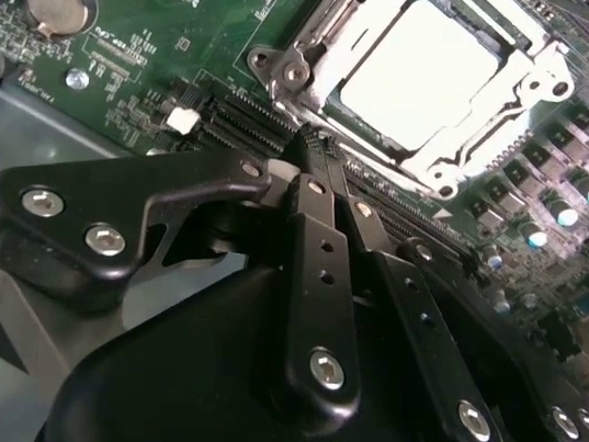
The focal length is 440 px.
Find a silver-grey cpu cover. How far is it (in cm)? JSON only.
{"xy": [312, 41], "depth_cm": 14.5}
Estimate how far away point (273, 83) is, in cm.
15.6
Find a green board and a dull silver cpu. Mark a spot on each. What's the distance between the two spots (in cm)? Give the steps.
Green board: pixel (185, 19), depth ≈ 14.9 cm
Dull silver cpu: pixel (432, 74), depth ≈ 14.8 cm
Gap across the image ≈ 8.7 cm
Depth gap = 14.9 - 14.8 = 0.1 cm
Total distance = sqrt(gap across the image^2 + depth gap^2) = sqrt(8.7^2 + 0.1^2) = 8.7 cm
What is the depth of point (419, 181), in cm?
17.8
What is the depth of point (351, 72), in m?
0.150
